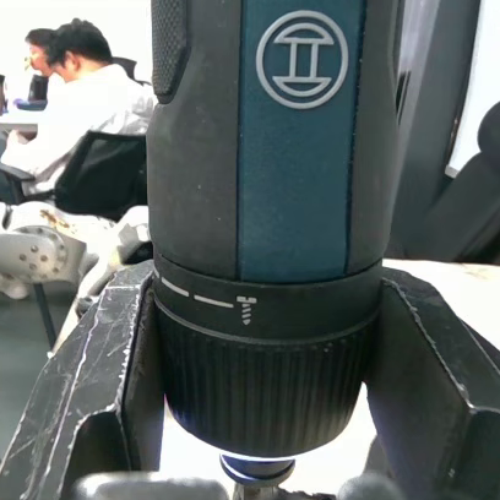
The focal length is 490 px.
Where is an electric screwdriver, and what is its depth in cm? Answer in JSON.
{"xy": [272, 136], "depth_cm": 6.4}
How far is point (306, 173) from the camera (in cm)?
6.6
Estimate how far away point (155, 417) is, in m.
0.074
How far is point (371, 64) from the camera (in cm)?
6.5
